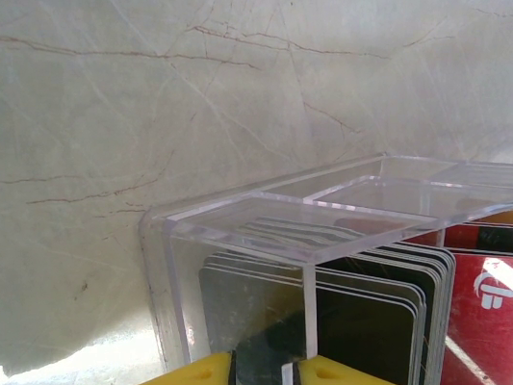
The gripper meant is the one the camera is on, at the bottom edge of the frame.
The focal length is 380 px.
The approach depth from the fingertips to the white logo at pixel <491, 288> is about 1 cm.
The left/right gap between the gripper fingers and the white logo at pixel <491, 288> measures 6 cm right.
